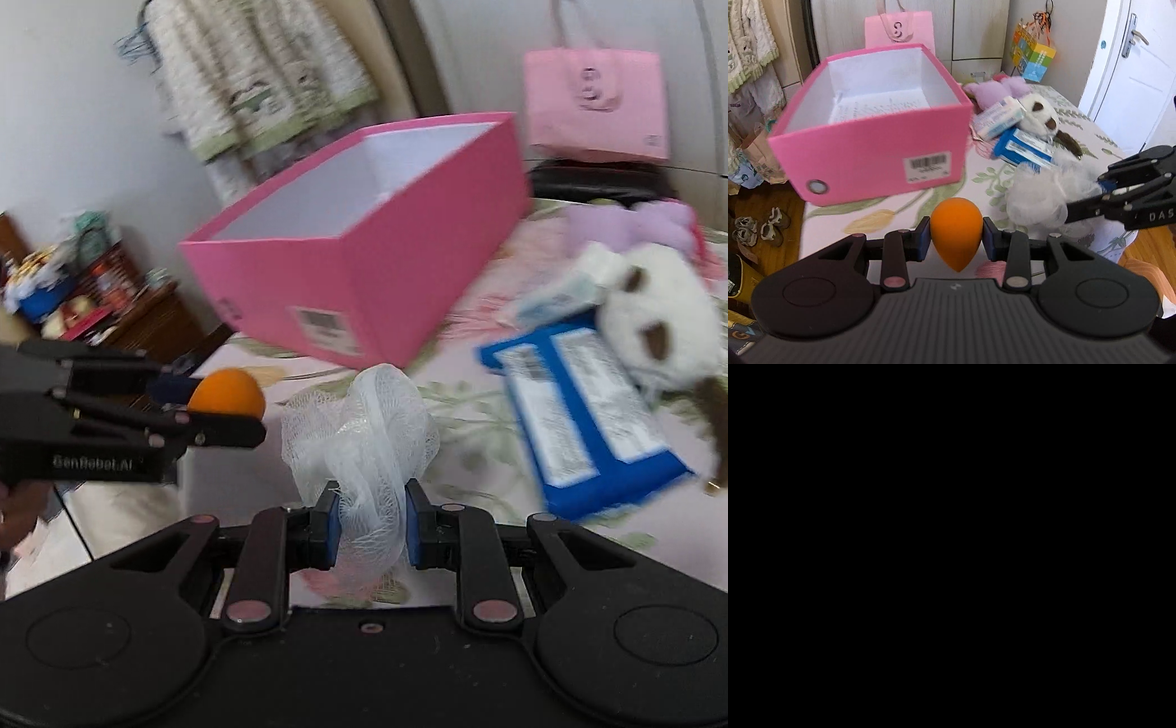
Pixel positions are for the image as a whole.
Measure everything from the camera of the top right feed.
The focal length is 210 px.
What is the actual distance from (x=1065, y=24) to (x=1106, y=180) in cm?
81.3

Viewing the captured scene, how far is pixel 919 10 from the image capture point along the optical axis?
2.519ft

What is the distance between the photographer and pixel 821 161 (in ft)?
0.567

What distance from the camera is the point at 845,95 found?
384mm

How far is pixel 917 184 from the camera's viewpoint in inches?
9.32

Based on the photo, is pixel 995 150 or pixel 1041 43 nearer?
pixel 995 150

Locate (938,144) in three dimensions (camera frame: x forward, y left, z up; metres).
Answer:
(0.202, 0.015, 0.029)

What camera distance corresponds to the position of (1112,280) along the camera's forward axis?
0.049m

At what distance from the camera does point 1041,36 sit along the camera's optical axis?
723 millimetres

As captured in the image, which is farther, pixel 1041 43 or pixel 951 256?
pixel 1041 43

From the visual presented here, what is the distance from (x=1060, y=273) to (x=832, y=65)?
0.463 metres

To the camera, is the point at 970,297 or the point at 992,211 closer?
the point at 970,297

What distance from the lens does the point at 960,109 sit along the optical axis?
7.04 inches

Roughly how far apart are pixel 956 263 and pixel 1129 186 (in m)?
0.197

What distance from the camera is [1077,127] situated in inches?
14.80

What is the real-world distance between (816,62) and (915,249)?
87.6cm

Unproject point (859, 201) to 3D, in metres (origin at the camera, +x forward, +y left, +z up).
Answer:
(0.230, 0.113, -0.032)
